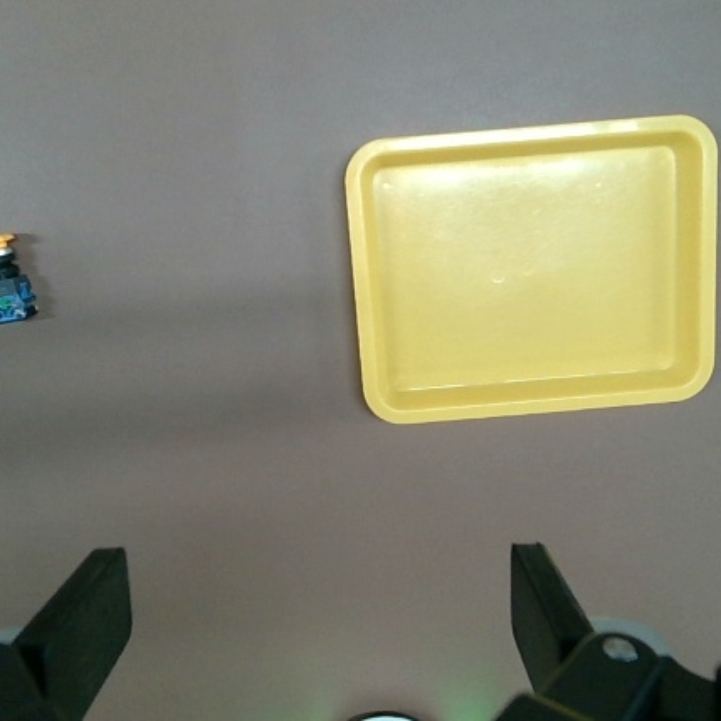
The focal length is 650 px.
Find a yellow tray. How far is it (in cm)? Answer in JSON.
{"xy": [533, 263], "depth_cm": 61.4}
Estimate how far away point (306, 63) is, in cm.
58.0
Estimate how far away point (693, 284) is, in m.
0.61
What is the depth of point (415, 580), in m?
0.68
